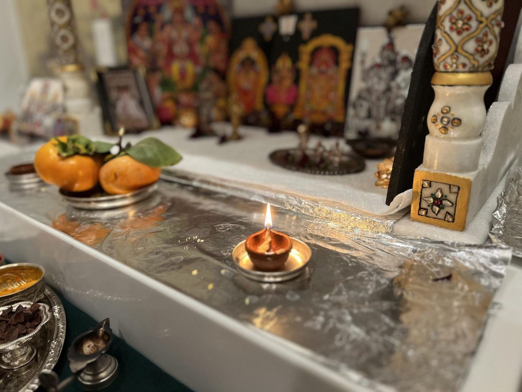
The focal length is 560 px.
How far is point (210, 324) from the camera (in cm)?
47.6
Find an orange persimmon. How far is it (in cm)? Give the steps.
Position in the image: (67, 167)
Opposite edges: (34, 157), (97, 178)
Apparent size = sqrt((97 - 34)^2 + (178 - 157)^2) = 66 px
Real size: about 7.8 cm
Depth = focal length * real size / apparent size = 560 * 7.8 / 66 = 66.2 cm
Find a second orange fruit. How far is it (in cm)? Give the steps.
Position in the image: (126, 175)
Opposite edges: (98, 177), (161, 172)
Apparent size = sqrt((161 - 98)^2 + (177 - 172)^2) = 63 px
Real size: about 7.4 cm
Depth = focal length * real size / apparent size = 560 * 7.4 / 63 = 65.8 cm
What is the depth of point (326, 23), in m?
0.885
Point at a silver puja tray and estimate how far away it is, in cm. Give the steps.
Position in the image: (108, 199)
Opposite edges: (65, 201), (155, 191)
Apparent size = sqrt((155 - 65)^2 + (201 - 191)^2) = 91 px
Real size: about 10.8 cm
Depth = focal length * real size / apparent size = 560 * 10.8 / 91 = 66.5 cm
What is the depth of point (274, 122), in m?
0.973
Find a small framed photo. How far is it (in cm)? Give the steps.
Position in the image: (125, 99)
Opposite edges: (109, 68), (140, 131)
Apparent size = sqrt((140 - 109)^2 + (131 - 68)^2) = 70 px
Real size: about 12.5 cm
Depth = focal length * real size / apparent size = 560 * 12.5 / 70 = 100.0 cm
